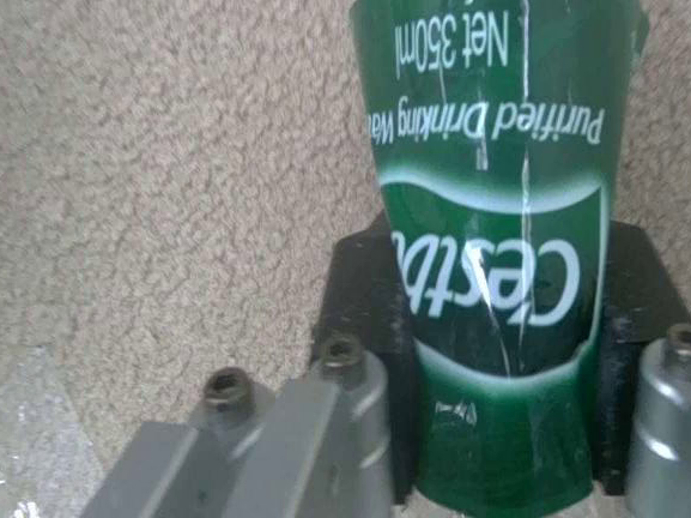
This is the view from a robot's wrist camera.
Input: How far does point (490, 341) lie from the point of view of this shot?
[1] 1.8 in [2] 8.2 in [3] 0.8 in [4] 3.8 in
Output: [4]
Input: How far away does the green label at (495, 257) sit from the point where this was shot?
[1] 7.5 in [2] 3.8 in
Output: [2]
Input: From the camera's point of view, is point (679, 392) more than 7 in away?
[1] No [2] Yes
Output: [1]
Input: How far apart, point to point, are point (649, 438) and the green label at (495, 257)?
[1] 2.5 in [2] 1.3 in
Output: [2]
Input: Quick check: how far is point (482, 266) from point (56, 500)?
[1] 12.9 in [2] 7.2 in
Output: [2]
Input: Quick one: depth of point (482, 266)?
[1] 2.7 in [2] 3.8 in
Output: [2]
